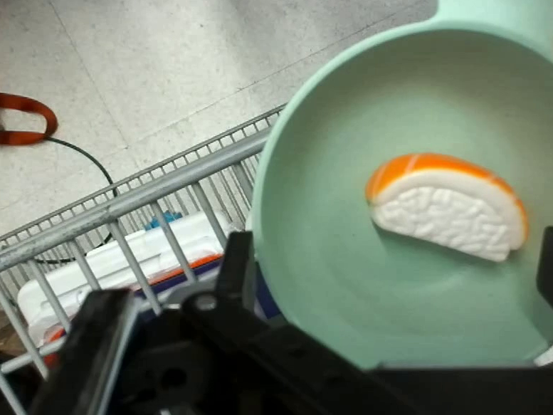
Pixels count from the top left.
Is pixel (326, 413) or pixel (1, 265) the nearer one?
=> pixel (326, 413)
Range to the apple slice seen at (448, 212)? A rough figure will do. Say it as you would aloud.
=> nineteen centimetres
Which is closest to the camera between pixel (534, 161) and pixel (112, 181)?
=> pixel (534, 161)
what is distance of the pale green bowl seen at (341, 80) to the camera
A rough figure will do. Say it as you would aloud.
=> seventeen centimetres
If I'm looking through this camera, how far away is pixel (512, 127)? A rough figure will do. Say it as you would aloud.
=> seventeen centimetres
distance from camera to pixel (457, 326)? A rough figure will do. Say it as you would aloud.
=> nineteen centimetres
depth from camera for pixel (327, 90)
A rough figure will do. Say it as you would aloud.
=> seventeen centimetres
